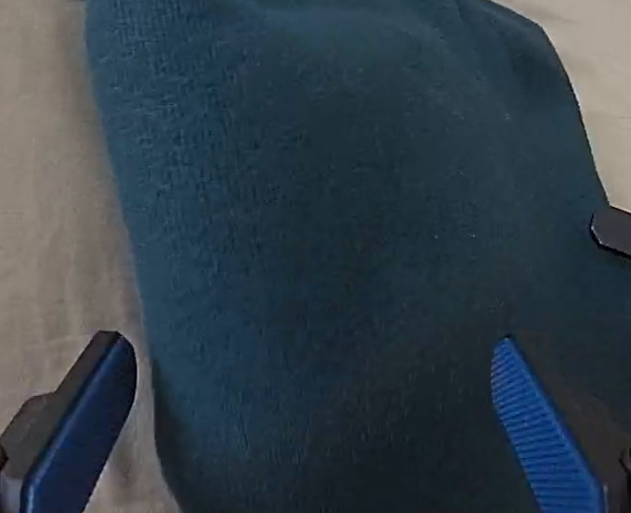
<question>How much more remote from the camera is the point at (330, 190) than the spot at (17, 352), in centimetres? Just the number.</question>
<answer>2.9</answer>
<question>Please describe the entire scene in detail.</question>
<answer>A dark teal-blue piece of fabric lies on a beige cloth surface and fills most of the view. Two black gripper fingers with blue inner surfaces reach in from the lower left and lower right. A small part of another dark object is visible at the right edge.</answer>
<question>Not the pixel distance, the real one: how far is the point at (330, 190) from the spot at (15, 268), in centimetres? Just the number.</question>
<answer>7.5</answer>
<question>Please report the distance between the lens and the spot at (103, 185). I need it in centimetres. Just the number.</question>
<answer>13.0</answer>
<question>Guess how far the spot at (38, 220) is from the lens. I need it in centimetres. Just the number.</question>
<answer>11.8</answer>
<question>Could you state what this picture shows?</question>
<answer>The picture shows a close view of a dark teal-blue fabric item on a beige cloth surface, with the black and blue fingers of a gripper on either side.</answer>
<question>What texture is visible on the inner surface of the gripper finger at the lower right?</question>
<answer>The surface is covered with narrow parallel ridges.</answer>
